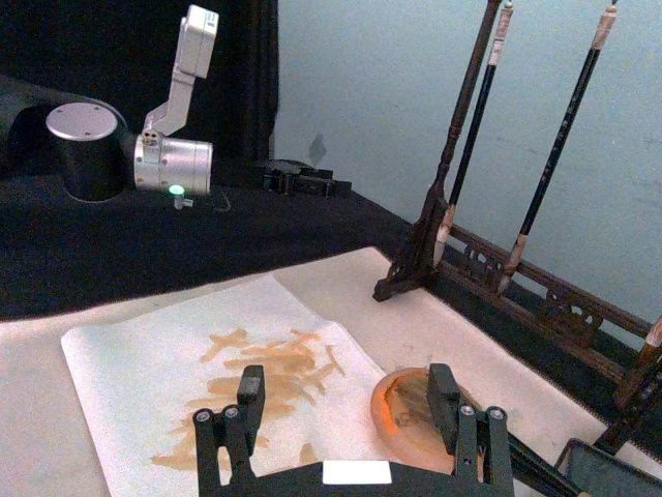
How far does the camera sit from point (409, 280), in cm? 50.4 cm
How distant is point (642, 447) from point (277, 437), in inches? 12.1 in
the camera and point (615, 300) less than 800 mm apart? Yes
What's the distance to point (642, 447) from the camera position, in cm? 34.1 cm
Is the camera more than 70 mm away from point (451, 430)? Yes
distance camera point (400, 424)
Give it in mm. 318 mm
